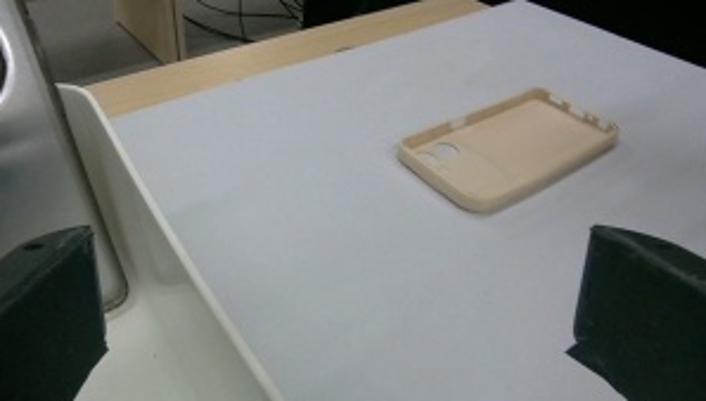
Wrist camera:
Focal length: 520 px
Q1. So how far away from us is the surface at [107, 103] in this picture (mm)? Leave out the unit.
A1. 427

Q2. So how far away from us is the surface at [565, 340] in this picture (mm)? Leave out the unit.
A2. 269

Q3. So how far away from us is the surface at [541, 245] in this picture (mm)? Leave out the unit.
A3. 320

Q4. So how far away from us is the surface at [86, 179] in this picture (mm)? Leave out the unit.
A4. 229

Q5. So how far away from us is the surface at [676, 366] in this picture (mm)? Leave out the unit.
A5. 78

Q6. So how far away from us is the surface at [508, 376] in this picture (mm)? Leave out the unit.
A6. 249

